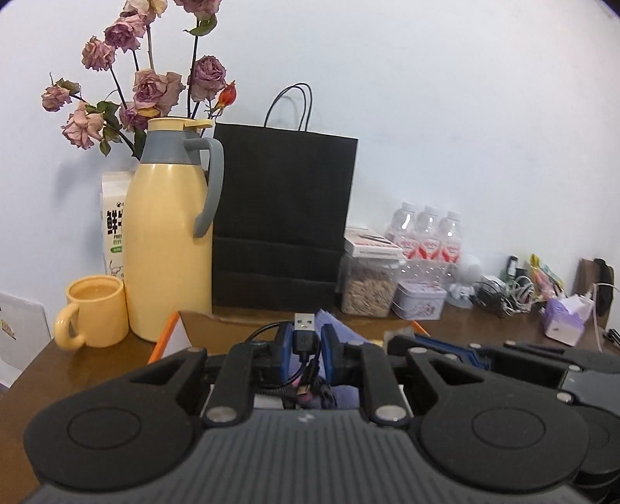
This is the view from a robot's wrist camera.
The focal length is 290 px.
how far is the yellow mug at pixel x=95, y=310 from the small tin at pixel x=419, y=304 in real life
56.8 centimetres
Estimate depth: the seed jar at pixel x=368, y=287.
53.6 centimetres
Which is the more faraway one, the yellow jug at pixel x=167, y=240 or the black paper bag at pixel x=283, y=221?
the black paper bag
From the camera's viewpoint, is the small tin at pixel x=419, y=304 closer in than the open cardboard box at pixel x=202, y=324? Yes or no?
no
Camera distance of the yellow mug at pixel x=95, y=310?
30.9 centimetres
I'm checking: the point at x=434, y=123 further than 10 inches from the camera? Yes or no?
yes
